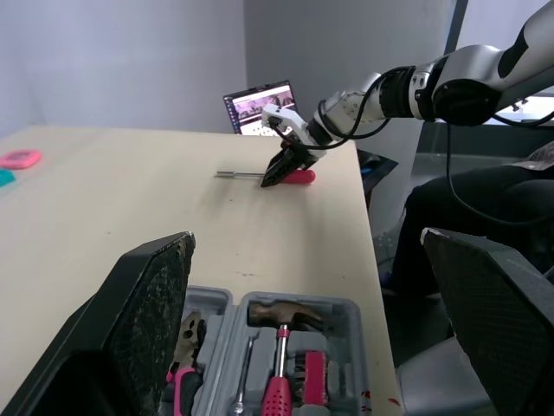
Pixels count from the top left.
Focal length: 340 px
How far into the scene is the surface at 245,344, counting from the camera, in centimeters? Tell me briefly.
The surface at 245,344 sits 29.8 cm from the camera.
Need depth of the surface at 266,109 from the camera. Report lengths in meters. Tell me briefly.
From the viewpoint of this photo, the surface at 266,109 is 0.479 m away.
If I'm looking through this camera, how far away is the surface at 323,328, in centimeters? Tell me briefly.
Seen from the camera, the surface at 323,328 lies at a depth of 31.7 cm.
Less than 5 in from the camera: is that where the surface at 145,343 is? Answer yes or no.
Yes
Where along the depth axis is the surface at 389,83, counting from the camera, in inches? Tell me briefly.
In camera coordinates, the surface at 389,83 has a depth of 16.4 in.
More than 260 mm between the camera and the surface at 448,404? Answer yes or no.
Yes
